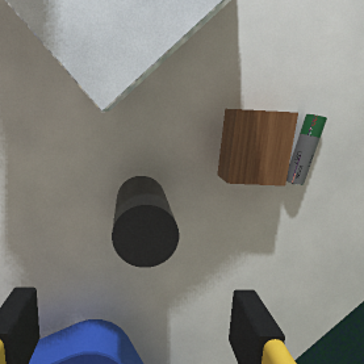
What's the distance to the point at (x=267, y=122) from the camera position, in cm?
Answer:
23.6 centimetres.
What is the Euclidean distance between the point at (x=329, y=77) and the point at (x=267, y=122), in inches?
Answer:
2.6 inches.
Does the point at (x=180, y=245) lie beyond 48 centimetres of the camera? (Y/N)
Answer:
N.
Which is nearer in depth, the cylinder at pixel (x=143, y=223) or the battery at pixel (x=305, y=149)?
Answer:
The cylinder.
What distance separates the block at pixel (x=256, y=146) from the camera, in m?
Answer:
0.238 metres.
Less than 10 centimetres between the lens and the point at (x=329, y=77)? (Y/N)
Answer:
N.
